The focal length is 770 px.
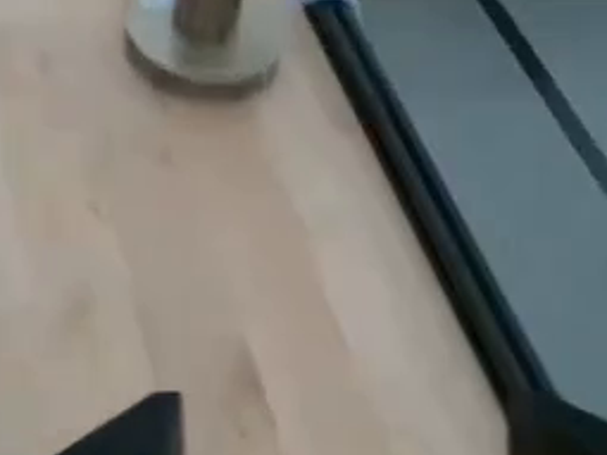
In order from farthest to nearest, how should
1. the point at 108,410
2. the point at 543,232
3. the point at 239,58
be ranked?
the point at 543,232 → the point at 239,58 → the point at 108,410

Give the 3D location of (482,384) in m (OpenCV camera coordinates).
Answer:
(0.088, 0.078, 0.380)

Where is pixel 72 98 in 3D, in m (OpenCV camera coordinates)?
(-0.131, -0.072, 0.435)

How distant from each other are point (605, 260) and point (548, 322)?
0.830 feet

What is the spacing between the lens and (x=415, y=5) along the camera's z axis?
211.4 cm

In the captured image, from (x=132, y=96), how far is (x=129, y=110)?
0.013 metres

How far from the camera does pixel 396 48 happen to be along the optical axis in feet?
6.474

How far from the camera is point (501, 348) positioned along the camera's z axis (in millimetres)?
380

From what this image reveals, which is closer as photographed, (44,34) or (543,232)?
(44,34)

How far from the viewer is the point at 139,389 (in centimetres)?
33.6

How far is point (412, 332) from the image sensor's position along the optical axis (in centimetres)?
39.1

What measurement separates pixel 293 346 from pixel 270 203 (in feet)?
0.291

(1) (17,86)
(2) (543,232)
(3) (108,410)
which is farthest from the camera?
(2) (543,232)

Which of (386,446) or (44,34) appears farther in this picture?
(44,34)

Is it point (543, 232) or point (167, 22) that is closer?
point (167, 22)

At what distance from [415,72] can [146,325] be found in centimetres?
166.4

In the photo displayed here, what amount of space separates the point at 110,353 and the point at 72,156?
12.1 cm

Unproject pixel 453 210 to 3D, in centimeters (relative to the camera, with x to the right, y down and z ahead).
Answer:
(8.1, -0.8, 42.5)

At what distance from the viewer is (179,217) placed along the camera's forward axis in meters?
0.401

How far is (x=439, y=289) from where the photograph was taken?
412 mm

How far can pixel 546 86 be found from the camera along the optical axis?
2.028 metres

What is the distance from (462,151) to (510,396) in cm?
147.0

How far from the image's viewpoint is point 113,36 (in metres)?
0.474
